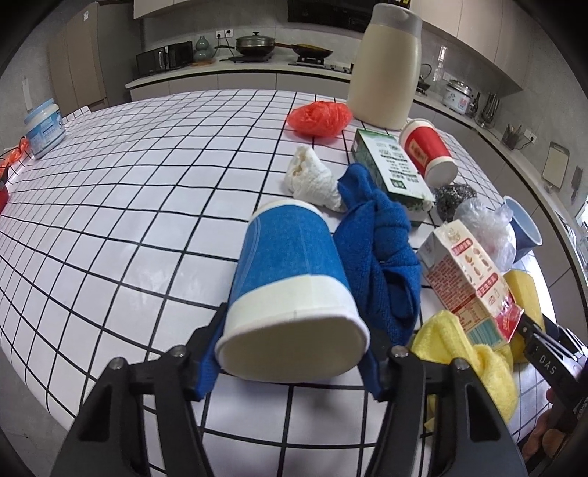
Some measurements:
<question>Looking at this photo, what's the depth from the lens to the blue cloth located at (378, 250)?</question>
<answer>5.2 inches</answer>
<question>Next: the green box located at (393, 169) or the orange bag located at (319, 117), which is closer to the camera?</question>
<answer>the green box</answer>
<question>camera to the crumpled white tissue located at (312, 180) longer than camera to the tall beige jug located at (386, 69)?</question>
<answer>no</answer>
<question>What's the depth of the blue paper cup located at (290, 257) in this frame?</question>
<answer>3.7 inches</answer>
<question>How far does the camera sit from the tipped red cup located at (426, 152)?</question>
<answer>8.8 inches</answer>
